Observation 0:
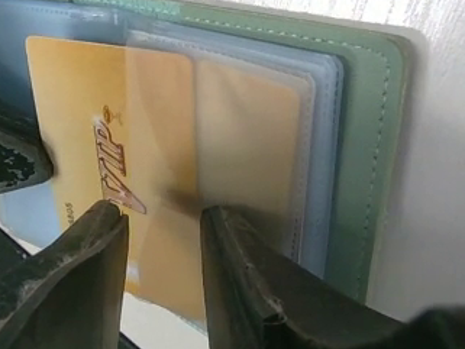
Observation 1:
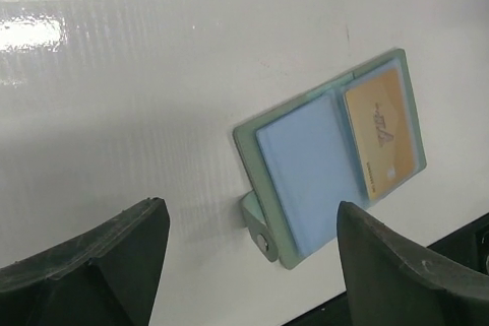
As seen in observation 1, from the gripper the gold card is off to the right.
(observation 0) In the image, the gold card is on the left.
